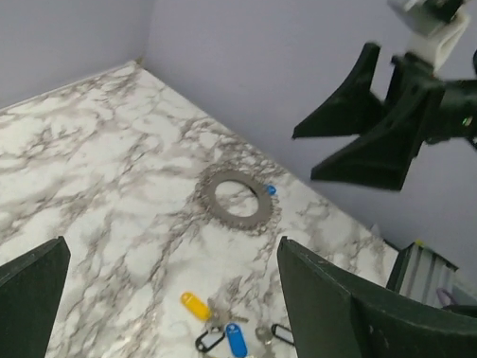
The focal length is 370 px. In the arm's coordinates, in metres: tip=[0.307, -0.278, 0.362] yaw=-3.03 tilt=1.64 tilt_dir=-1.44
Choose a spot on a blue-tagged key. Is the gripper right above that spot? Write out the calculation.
Blue-tagged key: pixel (233, 330)
Going straight down, the gripper lands: below the image
Error right in the image ≈ 0.167 m
Error up in the image ≈ 0.136 m
Image right, in the arm's axes = (cos(yaw), sin(yaw)) = (cos(-3.03), sin(-3.03)) = (-0.994, -0.111)
Image up, in the arm's axes = (-sin(yaw), cos(yaw)) = (0.111, -0.994)
Move = error right × image right + error up × image up = 0.167 × (-0.994, -0.111) + 0.136 × (0.111, -0.994) = (-0.151, -0.154) m
New position = tip + move = (0.307, -0.278) + (-0.151, -0.154) = (0.156, -0.432) m
Length of the move = √((-0.151)² + (-0.154)²) = 0.216 m
Lined up (within 0.02 m)? 0.216 ≥ 0.02, so no
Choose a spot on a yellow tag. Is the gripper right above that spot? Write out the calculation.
Yellow tag: pixel (199, 309)
Going straight down, the gripper lands: below the image
Error right in the image ≈ 0.117 m
Error up in the image ≈ 0.158 m
Image right, in the arm's axes = (cos(yaw), sin(yaw)) = (cos(-3.03), sin(-3.03)) = (-0.994, -0.111)
Image up, in the arm's axes = (-sin(yaw), cos(yaw)) = (0.111, -0.994)
Move = error right × image right + error up × image up = 0.117 × (-0.994, -0.111) + 0.158 × (0.111, -0.994) = (-0.099, -0.170) m
New position = tip + move = (0.307, -0.278) + (-0.099, -0.170) = (0.208, -0.448) m
Length of the move = √((-0.099)² + (-0.170)²) = 0.197 m
Lined up (within 0.02 m)? 0.197 ≥ 0.02, so no
